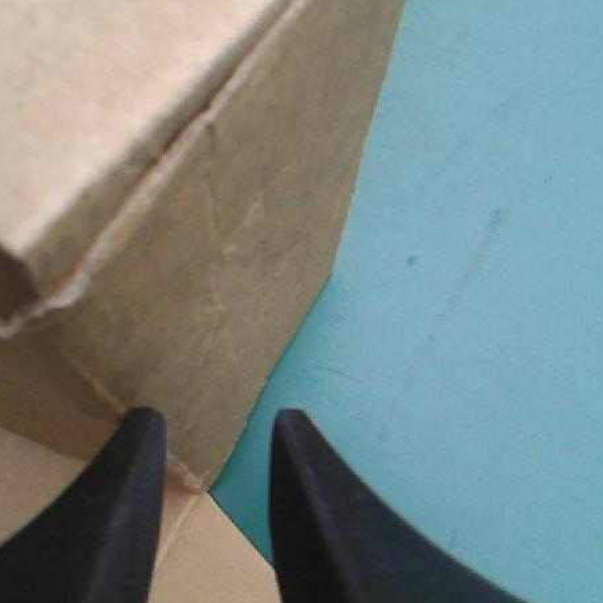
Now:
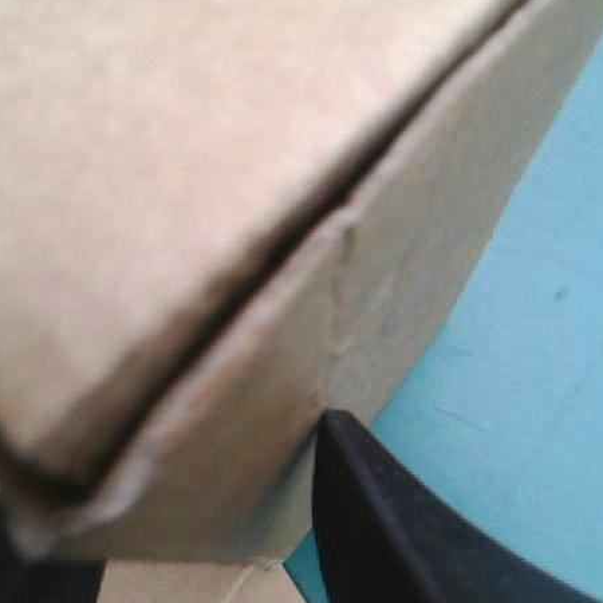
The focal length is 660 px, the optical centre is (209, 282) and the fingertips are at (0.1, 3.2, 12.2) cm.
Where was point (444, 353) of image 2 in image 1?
[321, 318]
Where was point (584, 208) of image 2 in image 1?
[426, 187]
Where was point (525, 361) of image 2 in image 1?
[388, 319]
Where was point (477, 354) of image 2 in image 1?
[349, 317]
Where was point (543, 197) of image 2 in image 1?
[391, 179]
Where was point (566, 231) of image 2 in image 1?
[412, 207]
